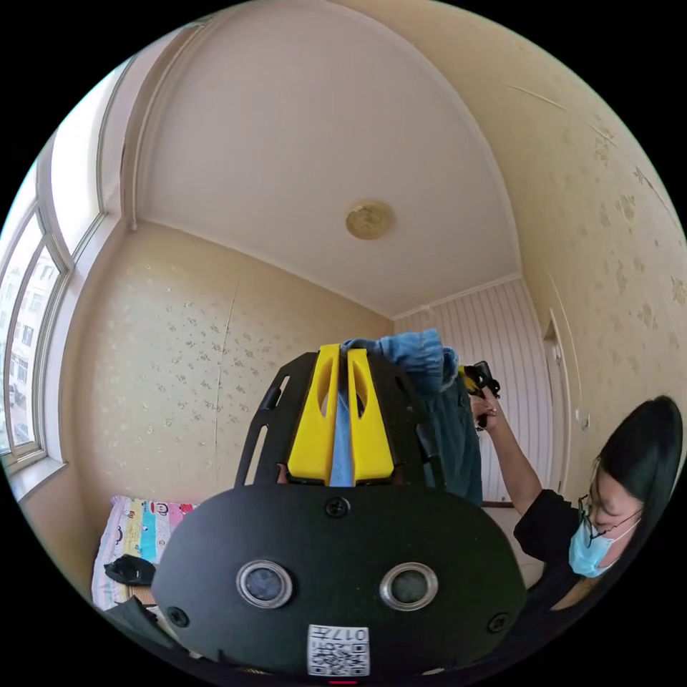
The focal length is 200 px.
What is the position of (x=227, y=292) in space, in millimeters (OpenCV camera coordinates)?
(-1259, -621, 1867)

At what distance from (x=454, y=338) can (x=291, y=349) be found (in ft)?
7.265

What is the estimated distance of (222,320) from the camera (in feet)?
5.898

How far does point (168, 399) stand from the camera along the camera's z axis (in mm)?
1340

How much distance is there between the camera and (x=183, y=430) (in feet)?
4.505

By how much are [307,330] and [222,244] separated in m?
1.479

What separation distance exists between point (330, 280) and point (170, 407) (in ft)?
7.746

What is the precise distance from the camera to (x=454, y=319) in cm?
270.8

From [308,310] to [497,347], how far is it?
8.157 ft

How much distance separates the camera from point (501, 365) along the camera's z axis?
209.9 cm

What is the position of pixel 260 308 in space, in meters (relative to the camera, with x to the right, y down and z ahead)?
(-0.954, -0.476, 2.089)

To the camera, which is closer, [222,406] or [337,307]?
[222,406]

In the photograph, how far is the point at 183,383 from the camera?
1.463m

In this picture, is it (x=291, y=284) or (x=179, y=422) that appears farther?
(x=291, y=284)

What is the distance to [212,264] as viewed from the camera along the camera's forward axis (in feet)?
5.835

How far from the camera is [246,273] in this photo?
2.027 metres

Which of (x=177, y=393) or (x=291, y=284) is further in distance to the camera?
(x=291, y=284)

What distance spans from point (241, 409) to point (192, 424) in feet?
1.667

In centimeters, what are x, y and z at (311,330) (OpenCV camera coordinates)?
(-43.7, -24.9, 246.8)

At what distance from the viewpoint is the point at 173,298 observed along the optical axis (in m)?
1.479

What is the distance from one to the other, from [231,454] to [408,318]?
3.158 m
